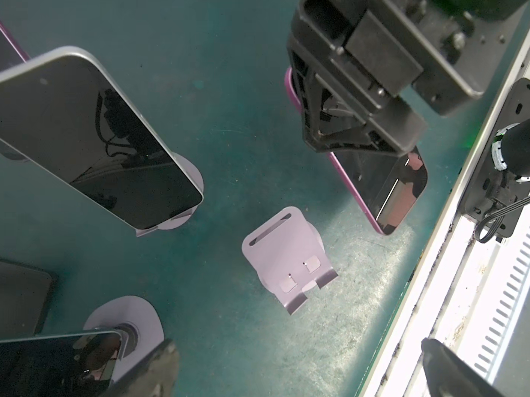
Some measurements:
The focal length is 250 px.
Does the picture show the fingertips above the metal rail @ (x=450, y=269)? No.
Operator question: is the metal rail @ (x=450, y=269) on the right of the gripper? Yes.
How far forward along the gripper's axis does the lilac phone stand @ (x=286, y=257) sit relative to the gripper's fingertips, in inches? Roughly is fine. 5 in.
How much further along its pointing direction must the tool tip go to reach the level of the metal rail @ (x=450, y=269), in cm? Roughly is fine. 18 cm.
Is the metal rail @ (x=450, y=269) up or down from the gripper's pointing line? Down.
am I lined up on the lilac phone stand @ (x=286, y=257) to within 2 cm No.
